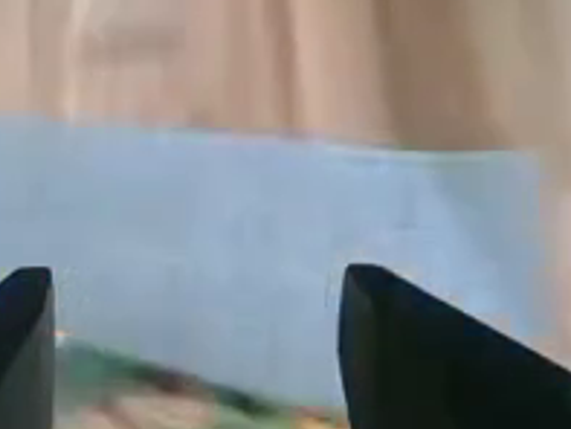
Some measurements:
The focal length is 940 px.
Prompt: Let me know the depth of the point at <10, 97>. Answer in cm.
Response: Roughly 34.0 cm from the viewpoint.

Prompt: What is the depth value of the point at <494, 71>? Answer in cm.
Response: 38.0 cm or so.

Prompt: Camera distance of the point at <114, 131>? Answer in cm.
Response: Its depth is about 34.0 cm.

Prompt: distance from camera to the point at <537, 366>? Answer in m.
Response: It's 0.084 m away.

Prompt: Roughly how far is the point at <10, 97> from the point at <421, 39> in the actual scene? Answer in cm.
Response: Roughly 16.3 cm in a straight line.

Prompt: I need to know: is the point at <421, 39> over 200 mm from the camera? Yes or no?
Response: Yes.

